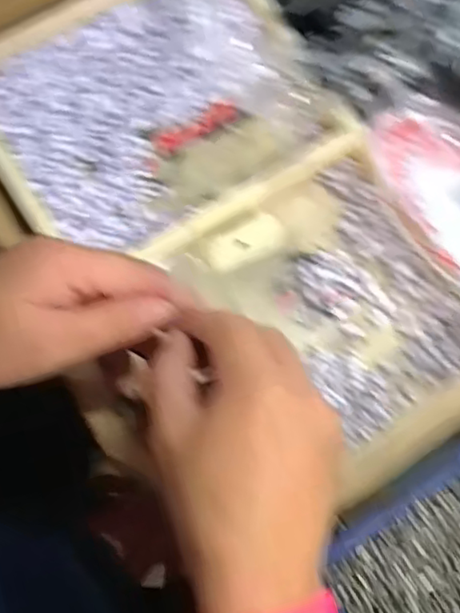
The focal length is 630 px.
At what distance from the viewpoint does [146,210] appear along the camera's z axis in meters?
0.379

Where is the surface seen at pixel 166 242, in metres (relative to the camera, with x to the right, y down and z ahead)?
(-0.037, -0.036, 0.369)

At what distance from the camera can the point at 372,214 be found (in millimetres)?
386

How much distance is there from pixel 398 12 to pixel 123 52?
0.166m

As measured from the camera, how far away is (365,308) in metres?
0.367

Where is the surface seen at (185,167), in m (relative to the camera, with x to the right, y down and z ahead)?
(-0.027, -0.084, 0.393)

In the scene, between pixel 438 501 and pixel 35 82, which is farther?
pixel 35 82

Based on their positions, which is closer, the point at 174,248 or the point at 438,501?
the point at 438,501

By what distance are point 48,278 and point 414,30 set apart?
0.258 m

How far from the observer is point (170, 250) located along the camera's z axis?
1.213 ft

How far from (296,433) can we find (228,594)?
61 millimetres

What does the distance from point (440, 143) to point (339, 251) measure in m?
0.082

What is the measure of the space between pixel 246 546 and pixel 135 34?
0.324 m

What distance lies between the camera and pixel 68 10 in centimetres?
40.2

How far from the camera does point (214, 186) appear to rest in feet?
1.272

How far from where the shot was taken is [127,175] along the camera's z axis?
385 millimetres

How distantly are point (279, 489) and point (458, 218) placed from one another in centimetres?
22.3

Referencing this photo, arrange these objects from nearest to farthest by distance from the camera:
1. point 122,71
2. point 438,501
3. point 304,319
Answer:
point 438,501
point 304,319
point 122,71

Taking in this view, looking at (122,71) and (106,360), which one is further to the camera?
(122,71)

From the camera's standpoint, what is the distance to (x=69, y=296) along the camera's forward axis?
0.872 ft

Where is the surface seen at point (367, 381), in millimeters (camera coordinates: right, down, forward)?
(78, 43, 349)

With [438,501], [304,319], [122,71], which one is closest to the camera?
[438,501]

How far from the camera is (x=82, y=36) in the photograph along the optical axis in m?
0.400
